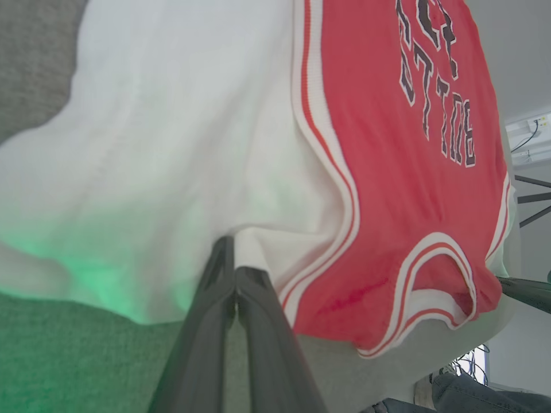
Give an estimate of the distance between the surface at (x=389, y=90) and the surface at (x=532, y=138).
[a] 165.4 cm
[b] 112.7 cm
a
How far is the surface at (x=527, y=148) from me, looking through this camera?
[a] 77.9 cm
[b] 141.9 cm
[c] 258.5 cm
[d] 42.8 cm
b
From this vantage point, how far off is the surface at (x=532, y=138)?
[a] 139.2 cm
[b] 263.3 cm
a
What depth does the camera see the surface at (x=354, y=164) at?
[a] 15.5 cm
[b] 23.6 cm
a
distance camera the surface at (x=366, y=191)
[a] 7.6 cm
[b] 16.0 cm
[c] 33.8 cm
b
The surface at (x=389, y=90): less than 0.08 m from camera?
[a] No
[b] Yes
a
